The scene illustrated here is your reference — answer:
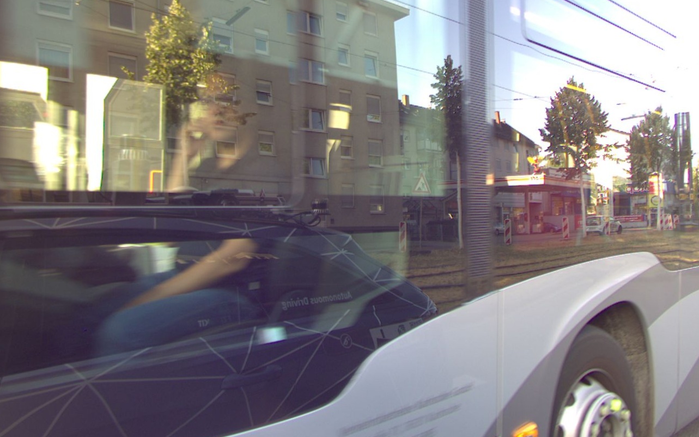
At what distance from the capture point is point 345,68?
55.6 inches

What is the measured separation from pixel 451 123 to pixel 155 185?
36.0 inches

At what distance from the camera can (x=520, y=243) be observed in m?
4.95

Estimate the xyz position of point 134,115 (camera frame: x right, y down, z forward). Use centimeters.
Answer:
(-40, -19, 99)

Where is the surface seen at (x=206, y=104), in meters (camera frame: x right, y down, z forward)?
(-0.29, -0.22, 1.06)

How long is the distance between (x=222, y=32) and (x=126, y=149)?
12.4 inches

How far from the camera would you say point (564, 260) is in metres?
5.31

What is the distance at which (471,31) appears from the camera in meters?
1.67

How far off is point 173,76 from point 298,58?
0.33 m

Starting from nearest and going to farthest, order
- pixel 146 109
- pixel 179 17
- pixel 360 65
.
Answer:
pixel 146 109
pixel 179 17
pixel 360 65

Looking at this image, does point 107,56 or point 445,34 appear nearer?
point 107,56

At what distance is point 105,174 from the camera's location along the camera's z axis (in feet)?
3.51

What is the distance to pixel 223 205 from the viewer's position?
1681mm

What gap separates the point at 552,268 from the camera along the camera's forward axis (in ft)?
17.8

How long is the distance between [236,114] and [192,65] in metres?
0.22

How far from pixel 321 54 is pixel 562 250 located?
14.8ft

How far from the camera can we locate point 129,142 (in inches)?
39.2

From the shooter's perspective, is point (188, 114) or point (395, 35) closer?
point (188, 114)

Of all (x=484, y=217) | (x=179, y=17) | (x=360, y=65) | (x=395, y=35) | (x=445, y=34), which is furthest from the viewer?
(x=484, y=217)

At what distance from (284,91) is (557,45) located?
125 cm

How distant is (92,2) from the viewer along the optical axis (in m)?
1.02

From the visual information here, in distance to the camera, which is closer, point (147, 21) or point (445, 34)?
point (147, 21)

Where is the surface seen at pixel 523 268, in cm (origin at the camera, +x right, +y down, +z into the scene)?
(177, 49, 561)
